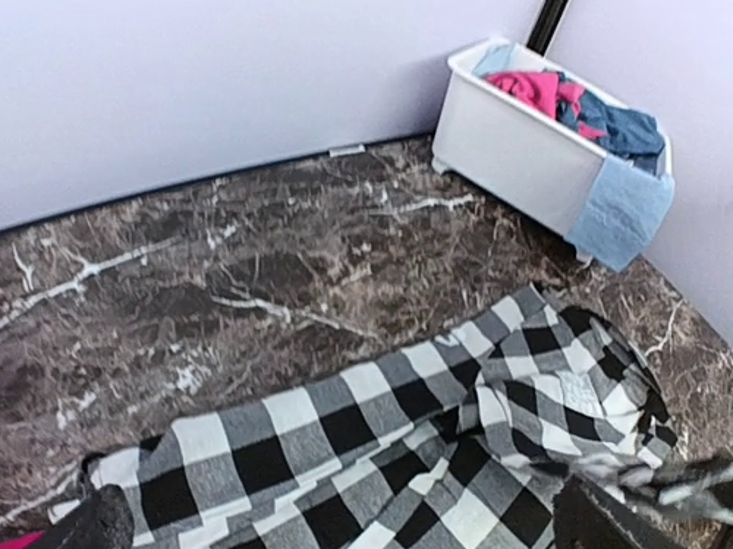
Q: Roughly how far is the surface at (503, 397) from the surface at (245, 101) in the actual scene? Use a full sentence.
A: A straight line from the surface at (503, 397) to the surface at (245, 101) would be 44.8cm long.
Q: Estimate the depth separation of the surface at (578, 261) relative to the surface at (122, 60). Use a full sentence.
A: Subtracting the depth of the surface at (122, 60) from that of the surface at (578, 261) gives 24.6cm.
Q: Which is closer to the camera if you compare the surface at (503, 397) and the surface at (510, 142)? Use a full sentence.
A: Between the surface at (503, 397) and the surface at (510, 142), the one closer to the camera is the surface at (503, 397).
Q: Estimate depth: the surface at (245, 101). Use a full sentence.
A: Seen from the camera, the surface at (245, 101) lies at a depth of 58.2cm.
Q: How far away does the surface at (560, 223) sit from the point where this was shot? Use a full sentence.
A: The surface at (560, 223) sits 66.4cm from the camera.
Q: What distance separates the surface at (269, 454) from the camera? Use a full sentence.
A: From the look of it, the surface at (269, 454) is 37.1cm from the camera.
